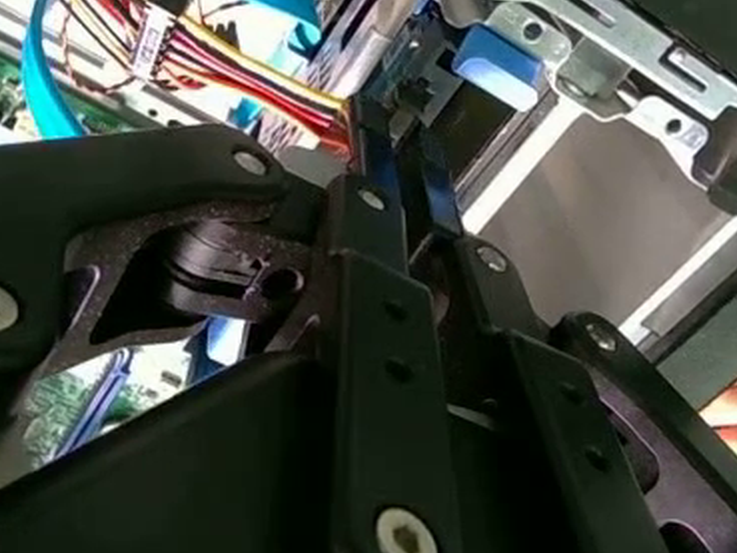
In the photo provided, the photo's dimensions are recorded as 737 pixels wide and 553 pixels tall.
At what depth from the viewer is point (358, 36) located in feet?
0.55

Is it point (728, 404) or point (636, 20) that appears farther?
point (728, 404)

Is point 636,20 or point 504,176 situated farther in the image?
point 504,176

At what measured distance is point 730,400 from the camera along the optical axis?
406 mm

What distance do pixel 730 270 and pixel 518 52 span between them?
2.51 inches

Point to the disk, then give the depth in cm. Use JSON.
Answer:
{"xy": [374, 146], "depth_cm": 13.9}

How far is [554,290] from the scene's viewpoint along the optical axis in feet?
0.81

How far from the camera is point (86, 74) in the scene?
0.30 meters

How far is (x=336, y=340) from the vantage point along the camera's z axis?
0.09m

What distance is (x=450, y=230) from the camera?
0.13m

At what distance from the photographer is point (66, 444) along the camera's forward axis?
40.7 cm

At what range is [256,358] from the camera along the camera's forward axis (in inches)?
3.51

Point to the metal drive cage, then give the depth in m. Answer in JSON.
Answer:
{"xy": [578, 64], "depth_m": 0.155}

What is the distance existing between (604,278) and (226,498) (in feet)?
0.57

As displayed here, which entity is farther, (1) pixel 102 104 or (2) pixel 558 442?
(1) pixel 102 104

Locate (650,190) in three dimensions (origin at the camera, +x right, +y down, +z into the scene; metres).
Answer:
(0.077, -0.024, 0.219)

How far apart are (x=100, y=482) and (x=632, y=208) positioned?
7.43 inches

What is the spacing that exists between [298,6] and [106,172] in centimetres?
11.3

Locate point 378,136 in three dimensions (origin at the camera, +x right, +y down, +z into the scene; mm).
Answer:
(2, -26, 143)
